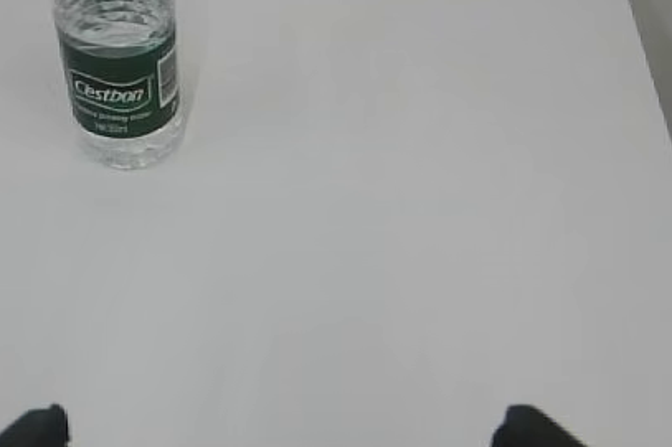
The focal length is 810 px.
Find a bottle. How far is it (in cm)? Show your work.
Location: (118, 38)
Endpoints: (58, 41), (175, 18)
Span in pixels = √((175 − 58)² + (41 − 18)²) = 119 px
True span ≈ 5.8 cm
Depth = focal length × true span ÷ span in pixels = 810 × 5.8 ÷ 119 = 39.5 cm
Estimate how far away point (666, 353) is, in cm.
40.5
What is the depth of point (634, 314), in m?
0.418
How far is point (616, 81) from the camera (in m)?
0.527
